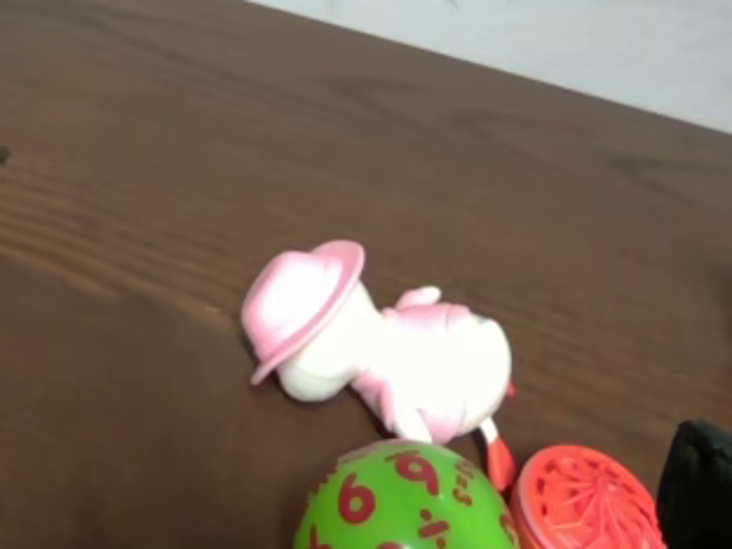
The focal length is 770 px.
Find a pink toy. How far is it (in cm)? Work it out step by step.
Location: (418, 355)
Opposite edges: (252, 290), (502, 397)
Size in the image = √((502 − 252)² + (397 − 290)²) = 272 px
True size ≈ 10.2 cm
Depth = focal length × true size / size in the image = 770 × 10.2 / 272 = 28.9 cm
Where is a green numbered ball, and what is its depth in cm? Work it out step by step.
Location: (404, 547)
Opposite edges: (301, 527), (512, 527)
Size in the image = 512 − 301 = 211 px
True size ≈ 5.9 cm
Depth = focal length × true size / size in the image = 770 × 5.9 / 211 = 21.5 cm
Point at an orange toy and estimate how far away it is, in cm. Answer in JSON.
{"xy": [580, 505], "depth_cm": 26.6}
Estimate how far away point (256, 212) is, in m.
0.399
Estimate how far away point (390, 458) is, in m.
0.219
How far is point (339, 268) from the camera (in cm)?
29.0
